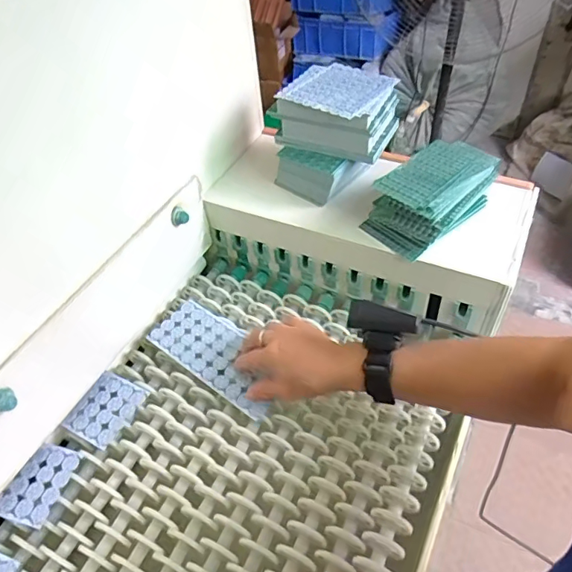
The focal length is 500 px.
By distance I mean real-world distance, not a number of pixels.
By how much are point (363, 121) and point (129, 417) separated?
0.45m

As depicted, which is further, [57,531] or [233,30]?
[233,30]

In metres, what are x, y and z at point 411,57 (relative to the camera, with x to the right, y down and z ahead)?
(0.609, -1.108, 2.413)

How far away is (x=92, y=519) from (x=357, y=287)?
0.41m

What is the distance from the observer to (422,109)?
2.38 meters

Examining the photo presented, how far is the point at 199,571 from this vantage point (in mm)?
470

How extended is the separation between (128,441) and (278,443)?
16.8cm

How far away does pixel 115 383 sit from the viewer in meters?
0.62

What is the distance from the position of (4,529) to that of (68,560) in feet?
0.29

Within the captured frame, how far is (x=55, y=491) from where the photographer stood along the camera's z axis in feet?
1.74

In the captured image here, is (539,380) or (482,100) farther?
(482,100)

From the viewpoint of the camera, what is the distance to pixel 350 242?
0.62 meters

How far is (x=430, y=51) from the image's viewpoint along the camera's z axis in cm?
234.3

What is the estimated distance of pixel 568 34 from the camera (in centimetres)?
215.3

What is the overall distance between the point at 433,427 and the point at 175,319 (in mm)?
352

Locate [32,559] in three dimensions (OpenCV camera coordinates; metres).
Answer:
(-0.252, 0.272, 0.501)

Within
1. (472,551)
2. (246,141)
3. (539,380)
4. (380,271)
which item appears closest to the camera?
(539,380)

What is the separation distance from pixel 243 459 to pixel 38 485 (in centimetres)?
21.8

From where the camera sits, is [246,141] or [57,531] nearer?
[57,531]

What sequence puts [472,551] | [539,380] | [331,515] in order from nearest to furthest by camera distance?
[539,380] → [331,515] → [472,551]

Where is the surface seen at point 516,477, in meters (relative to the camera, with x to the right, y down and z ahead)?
(0.402, 0.334, 0.867)

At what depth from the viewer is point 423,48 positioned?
2374 mm

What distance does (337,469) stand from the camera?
535 millimetres
